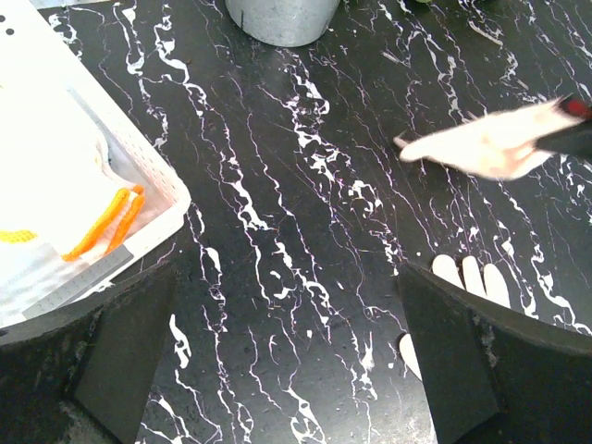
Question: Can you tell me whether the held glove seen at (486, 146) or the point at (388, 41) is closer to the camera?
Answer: the held glove seen at (486, 146)

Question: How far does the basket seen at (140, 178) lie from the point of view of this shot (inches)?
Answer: I'd say 14.5 inches.

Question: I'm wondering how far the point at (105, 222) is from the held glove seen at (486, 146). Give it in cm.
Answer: I get 35.2 centimetres.

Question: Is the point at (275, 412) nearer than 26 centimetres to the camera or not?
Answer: no

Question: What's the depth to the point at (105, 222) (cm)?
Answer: I'd estimate 31.9 centimetres.

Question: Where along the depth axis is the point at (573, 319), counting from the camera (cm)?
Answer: It's about 42.7 centimetres away.

